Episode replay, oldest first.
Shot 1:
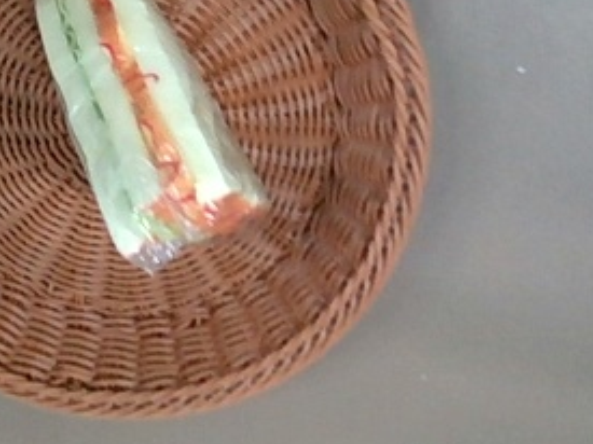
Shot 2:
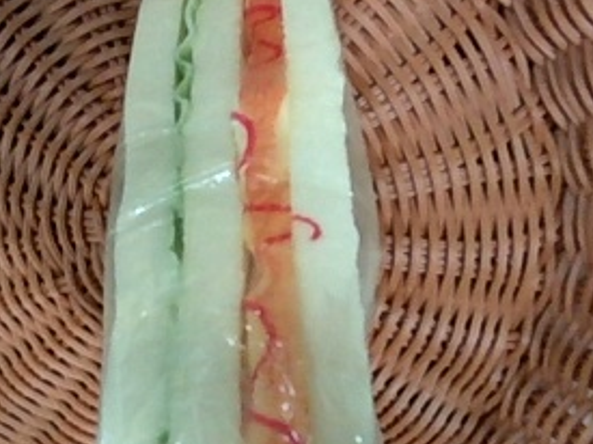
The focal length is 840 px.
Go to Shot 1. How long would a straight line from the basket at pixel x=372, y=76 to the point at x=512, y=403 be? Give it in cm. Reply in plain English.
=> About 22.4 cm apart.
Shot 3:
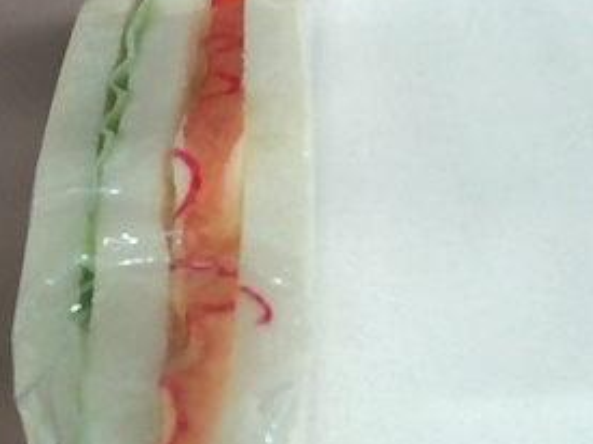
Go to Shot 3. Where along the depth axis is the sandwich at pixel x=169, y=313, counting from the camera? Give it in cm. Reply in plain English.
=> 13.6 cm or so.
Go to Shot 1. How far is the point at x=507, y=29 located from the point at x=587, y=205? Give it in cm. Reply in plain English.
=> Straight line: 10.5 cm.
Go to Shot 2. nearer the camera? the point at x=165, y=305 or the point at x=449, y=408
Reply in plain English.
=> The point at x=165, y=305 is closer to the camera.
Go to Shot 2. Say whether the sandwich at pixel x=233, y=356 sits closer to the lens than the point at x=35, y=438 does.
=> Yes
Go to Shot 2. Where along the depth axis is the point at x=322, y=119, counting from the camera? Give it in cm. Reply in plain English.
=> I'd estimate 17.9 cm.
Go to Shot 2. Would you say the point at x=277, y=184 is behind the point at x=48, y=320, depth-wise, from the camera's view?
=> No
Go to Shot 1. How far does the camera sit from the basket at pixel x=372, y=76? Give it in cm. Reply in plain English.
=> Looks like 38.1 cm.
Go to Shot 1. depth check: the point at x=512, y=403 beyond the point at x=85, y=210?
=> Yes
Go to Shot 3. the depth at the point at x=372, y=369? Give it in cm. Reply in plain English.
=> Estimated at 33.2 cm.
